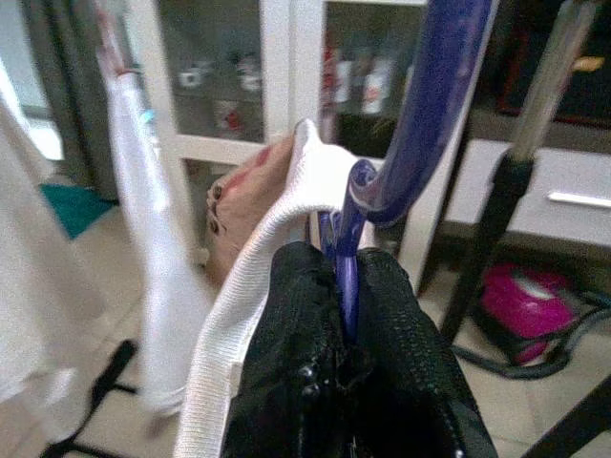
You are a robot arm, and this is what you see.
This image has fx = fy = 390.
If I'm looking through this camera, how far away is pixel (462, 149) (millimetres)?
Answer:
794 millimetres or so.
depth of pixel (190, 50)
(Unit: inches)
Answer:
The depth is 34.7 inches.
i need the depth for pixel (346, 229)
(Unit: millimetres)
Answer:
Somewhere near 78 millimetres.
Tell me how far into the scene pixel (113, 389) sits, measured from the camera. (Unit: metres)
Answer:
Depth: 0.889 metres.
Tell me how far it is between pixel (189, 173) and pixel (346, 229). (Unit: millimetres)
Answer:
Roughly 988 millimetres in a straight line.
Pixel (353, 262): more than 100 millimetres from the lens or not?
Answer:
Nope.
